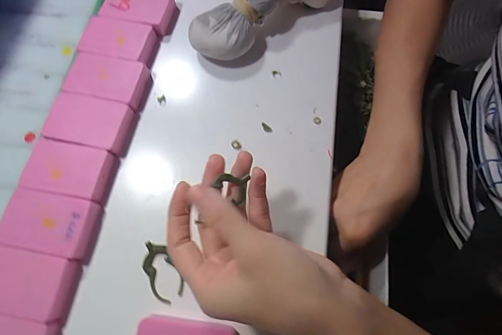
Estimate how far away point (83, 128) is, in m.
0.280
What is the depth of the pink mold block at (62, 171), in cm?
27.2
